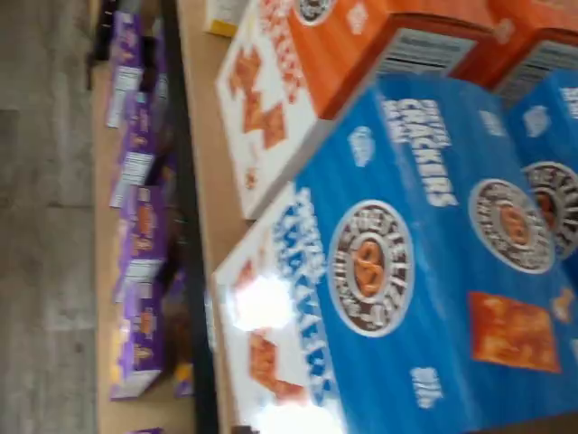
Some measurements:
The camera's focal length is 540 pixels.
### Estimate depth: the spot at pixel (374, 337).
About 0.222 meters.

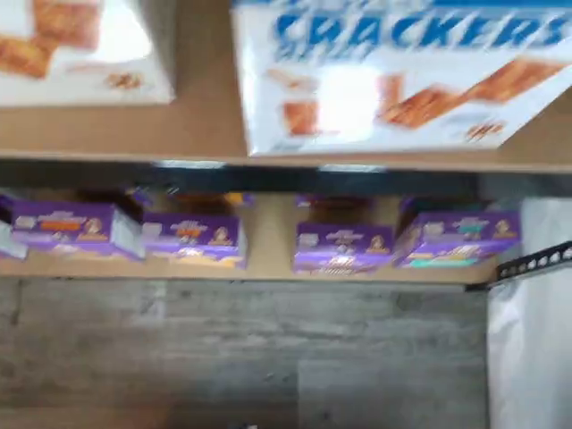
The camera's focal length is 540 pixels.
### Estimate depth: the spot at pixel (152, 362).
About 0.984 meters.

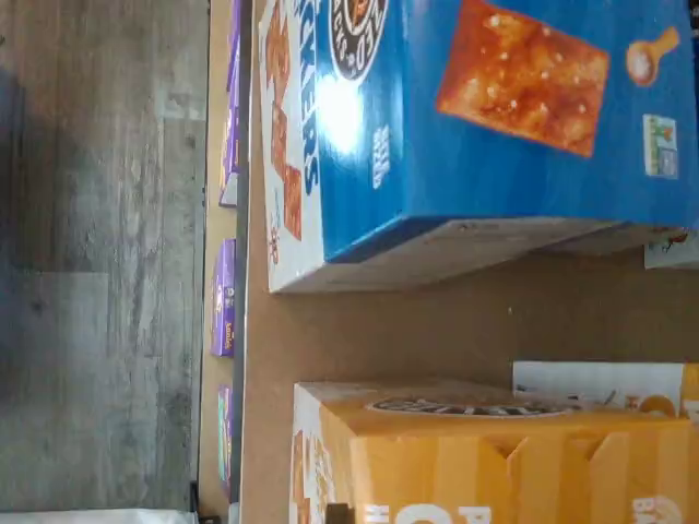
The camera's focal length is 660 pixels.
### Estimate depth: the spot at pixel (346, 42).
About 0.182 meters.

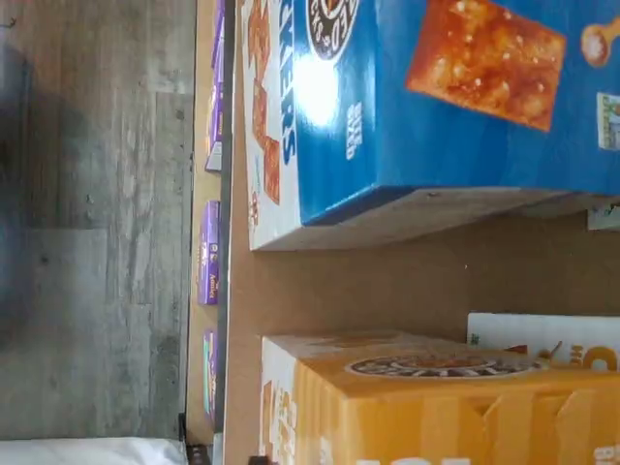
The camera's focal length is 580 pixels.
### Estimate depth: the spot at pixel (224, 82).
About 0.401 meters.

